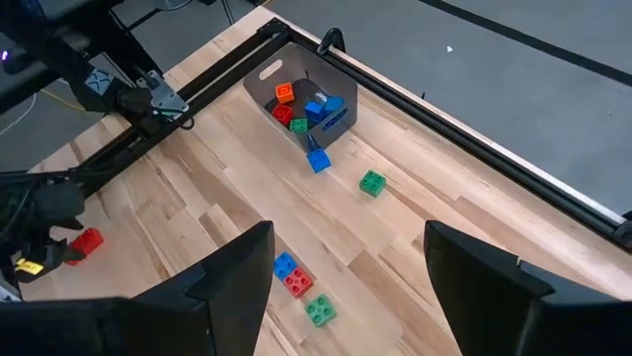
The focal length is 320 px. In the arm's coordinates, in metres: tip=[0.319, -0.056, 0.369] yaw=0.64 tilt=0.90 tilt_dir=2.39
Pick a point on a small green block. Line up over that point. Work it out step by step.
Small green block: pixel (321, 311)
Going straight down, the gripper lands at: (392, 331)
Error right in the picture: about -0.093 m
Error up in the picture: about 0.024 m
Picture right, in the arm's axes = (cos(yaw), sin(yaw)) = (cos(0.64), sin(0.64)) = (0.802, 0.597)
Picture up, in the arm's axes = (-sin(yaw), cos(yaw)) = (-0.597, 0.802)
Move = error right * picture right + error up * picture up = -0.093 * (0.802, 0.597) + 0.024 * (-0.597, 0.802) = (-0.089, -0.036) m
Goal = tip + move = (0.319, -0.056) + (-0.089, -0.036) = (0.230, -0.092) m
Distance to move = sqrt((-0.089)^2 + (-0.036)^2) = 0.096 m
Lined up before moving (within 0.02 m)? 0.096 >= 0.02, so no
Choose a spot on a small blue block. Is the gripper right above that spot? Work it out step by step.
Small blue block: pixel (286, 265)
Going straight down, the gripper lands at: (392, 331)
Error right in the picture: about -0.146 m
Error up in the picture: about 0.090 m
Picture right, in the arm's axes = (cos(yaw), sin(yaw)) = (cos(0.64), sin(0.64)) = (0.802, 0.597)
Picture up, in the arm's axes = (-sin(yaw), cos(yaw)) = (-0.597, 0.802)
Move = error right * picture right + error up * picture up = -0.146 * (0.802, 0.597) + 0.090 * (-0.597, 0.802) = (-0.171, -0.015) m
Goal = tip + move = (0.319, -0.056) + (-0.171, -0.015) = (0.148, -0.071) m
Distance to move = sqrt((-0.171)^2 + (-0.015)^2) = 0.172 m
Lined up (within 0.02 m)? 0.172 >= 0.02, so no
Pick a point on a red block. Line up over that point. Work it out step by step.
Red block: pixel (297, 281)
Going straight down, the gripper lands at: (392, 331)
Error right in the picture: about -0.128 m
Error up in the picture: about 0.067 m
Picture right, in the arm's axes = (cos(yaw), sin(yaw)) = (cos(0.64), sin(0.64)) = (0.802, 0.597)
Picture up, in the arm's axes = (-sin(yaw), cos(yaw)) = (-0.597, 0.802)
Move = error right * picture right + error up * picture up = -0.128 * (0.802, 0.597) + 0.067 * (-0.597, 0.802) = (-0.143, -0.023) m
Goal = tip + move = (0.319, -0.056) + (-0.143, -0.023) = (0.176, -0.079) m
Distance to move = sqrt((-0.143)^2 + (-0.023)^2) = 0.145 m
Lined up before moving (within 0.02 m)? 0.145 >= 0.02, so no
